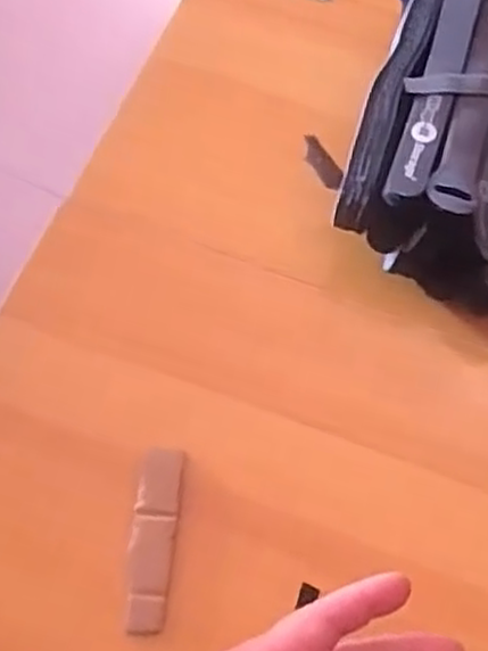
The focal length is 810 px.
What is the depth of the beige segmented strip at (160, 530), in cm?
39.6
